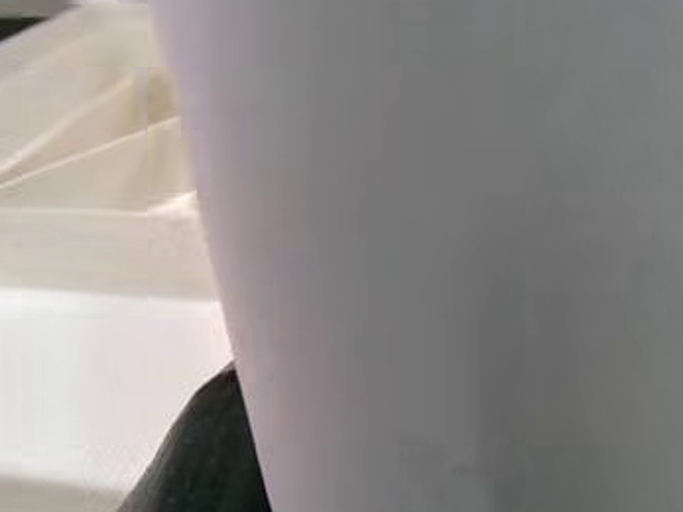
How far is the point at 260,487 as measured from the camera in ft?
0.207

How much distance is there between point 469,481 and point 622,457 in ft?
0.034

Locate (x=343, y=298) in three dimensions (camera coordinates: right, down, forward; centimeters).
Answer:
(0.0, 0.3, 5.3)

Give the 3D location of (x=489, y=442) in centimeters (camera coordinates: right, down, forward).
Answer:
(1.0, 1.2, 5.2)

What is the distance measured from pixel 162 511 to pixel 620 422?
0.113ft

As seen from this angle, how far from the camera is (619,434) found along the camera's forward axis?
0.170 ft

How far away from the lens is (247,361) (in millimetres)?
58

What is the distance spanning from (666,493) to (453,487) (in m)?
0.015

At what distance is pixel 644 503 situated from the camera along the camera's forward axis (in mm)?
54

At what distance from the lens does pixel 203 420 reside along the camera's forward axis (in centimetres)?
6.9

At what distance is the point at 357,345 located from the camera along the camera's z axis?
0.173 ft

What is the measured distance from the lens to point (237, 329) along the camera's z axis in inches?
2.30

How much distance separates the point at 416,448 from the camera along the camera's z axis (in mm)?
53
